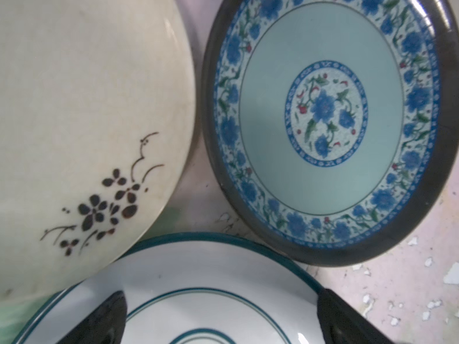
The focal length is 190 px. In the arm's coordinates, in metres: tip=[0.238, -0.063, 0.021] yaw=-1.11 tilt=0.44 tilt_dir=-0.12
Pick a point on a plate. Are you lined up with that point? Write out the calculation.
Plate: pixel (332, 100)
Where the gripper would land: (220, 286)
Gap right in the image ≈ 0.069 m
Gap up in the image ≈ 0.091 m
Image right, in the arm's axes = (cos(yaw), sin(yaw)) = (cos(-1.11), sin(-1.11)) = (0.445, -0.896)
Image up, in the arm's axes = (-sin(yaw), cos(yaw)) = (0.896, 0.445)
Move = gap right × image right + gap up × image up = 0.069 × (0.445, -0.896) + 0.091 × (0.896, 0.445) = (0.112, -0.021) m
Target = tip + move = (0.238, -0.063) + (0.112, -0.021) = (0.350, -0.084) m
Distance to move = √(0.112² + (-0.021)²) = 0.114 m
Lined up (within 0.02 m)? 0.114 ≥ 0.02, so no
